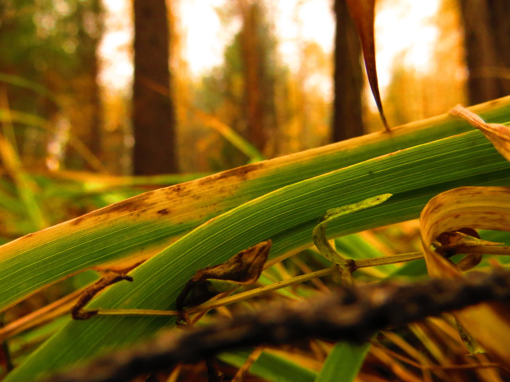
The vector from the dead leaf fragment at (224,276) to the narrow green strap leaf at (336,216) has a length of 2.7 centimeters.
The longest visible dimension of the dead leaf fragment at (224,276) is 2.4 centimeters.
The range from the camera to the narrow green strap leaf at (336,216) is 8.2 centimeters.
The range from the camera to the dead leaf fragment at (224,276) is 8.5 centimeters.
